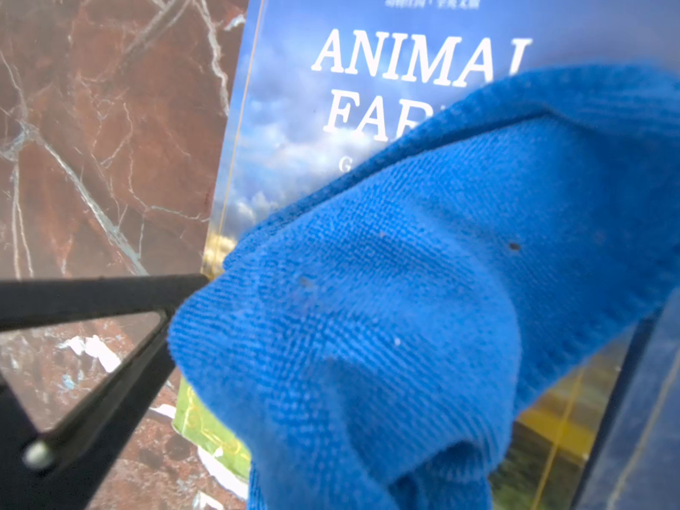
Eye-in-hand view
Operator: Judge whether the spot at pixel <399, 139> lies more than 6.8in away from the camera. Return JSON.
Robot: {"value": false}
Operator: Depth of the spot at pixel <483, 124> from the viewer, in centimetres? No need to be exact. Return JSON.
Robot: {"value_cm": 8}
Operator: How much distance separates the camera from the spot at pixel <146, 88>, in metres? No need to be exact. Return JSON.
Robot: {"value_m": 0.16}
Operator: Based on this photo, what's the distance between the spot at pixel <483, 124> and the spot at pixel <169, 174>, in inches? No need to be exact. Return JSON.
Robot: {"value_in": 6}
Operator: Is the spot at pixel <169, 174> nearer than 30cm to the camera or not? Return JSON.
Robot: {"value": true}
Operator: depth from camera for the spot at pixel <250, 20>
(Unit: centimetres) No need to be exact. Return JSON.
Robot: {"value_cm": 12}
